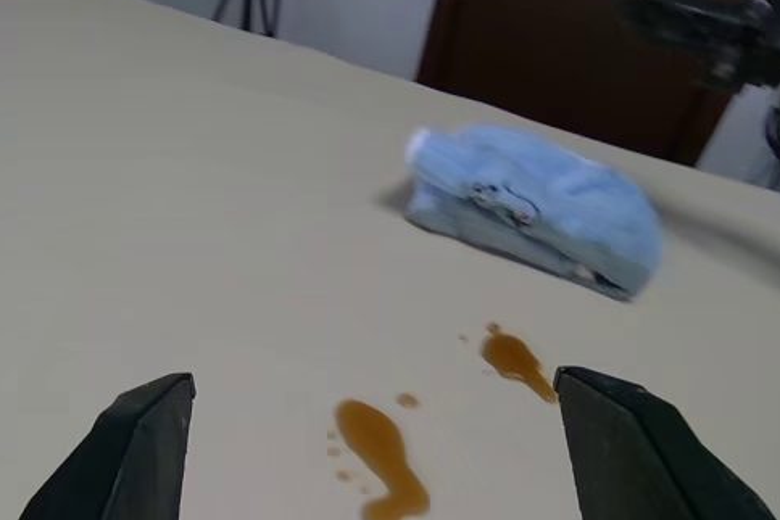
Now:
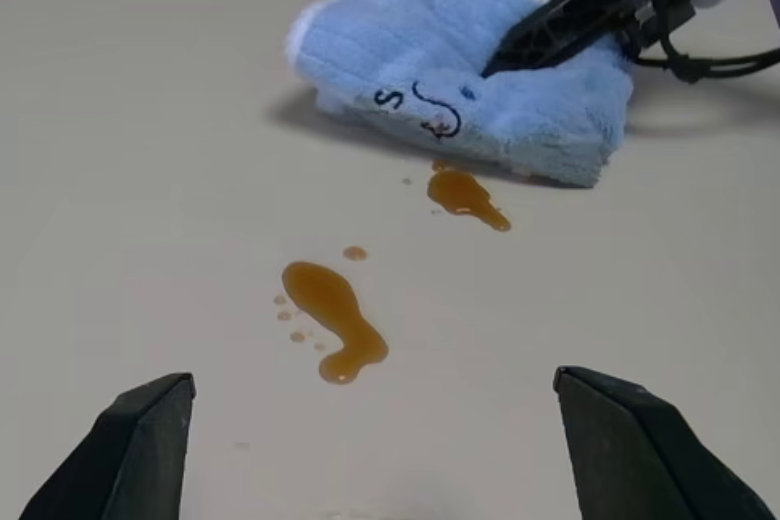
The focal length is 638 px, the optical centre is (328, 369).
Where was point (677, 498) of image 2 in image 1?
on the gripper
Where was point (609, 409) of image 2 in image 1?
on the gripper
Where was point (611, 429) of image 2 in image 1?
on the gripper
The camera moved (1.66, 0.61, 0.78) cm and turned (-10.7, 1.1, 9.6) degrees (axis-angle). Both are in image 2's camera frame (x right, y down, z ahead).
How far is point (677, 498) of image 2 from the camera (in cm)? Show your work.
Same point in image 1: it moves with the camera, so can't triangulate
Depth by eye ~ 8.2 cm
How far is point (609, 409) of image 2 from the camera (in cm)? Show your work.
Same point in image 1: it moves with the camera, so can't triangulate
Depth by eye ~ 10.4 cm
